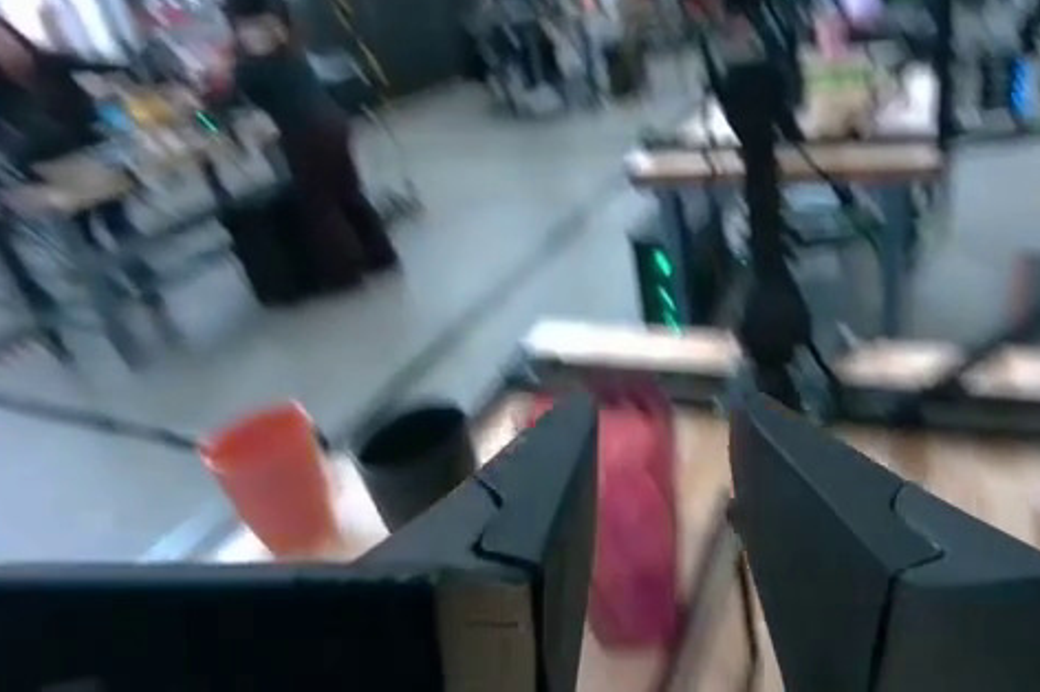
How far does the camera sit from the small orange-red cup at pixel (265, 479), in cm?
52.0
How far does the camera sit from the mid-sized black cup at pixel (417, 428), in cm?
49.7
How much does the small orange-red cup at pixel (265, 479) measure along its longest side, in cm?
12.3
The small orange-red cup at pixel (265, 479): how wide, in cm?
7.4
